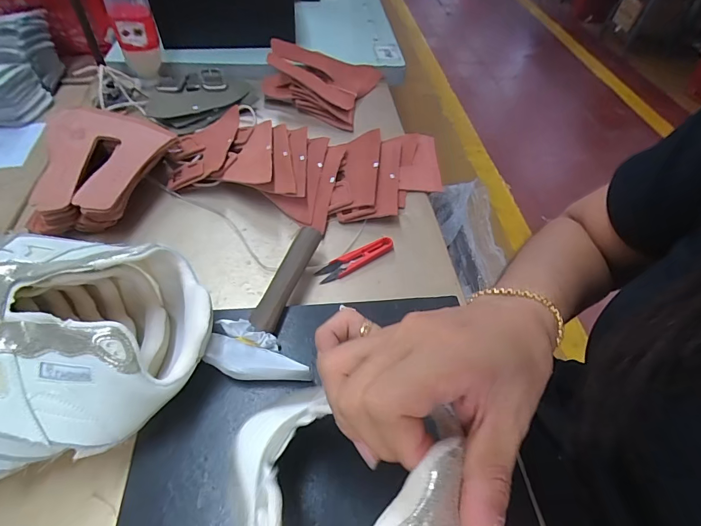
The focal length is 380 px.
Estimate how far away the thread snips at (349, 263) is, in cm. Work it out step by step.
Edges: (316, 275), (391, 238)
Real size: about 10.1 cm
Apparent size = sqrt((391 - 316)^2 + (275 - 238)^2) = 84 px
Depth = focal length * real size / apparent size = 380 * 10.1 / 84 = 45.7 cm
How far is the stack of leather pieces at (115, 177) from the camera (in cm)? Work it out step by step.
Edges: (47, 141), (176, 141)
Real size: about 16.4 cm
Apparent size = 176 - 47 = 129 px
Depth = focal length * real size / apparent size = 380 * 16.4 / 129 = 48.3 cm
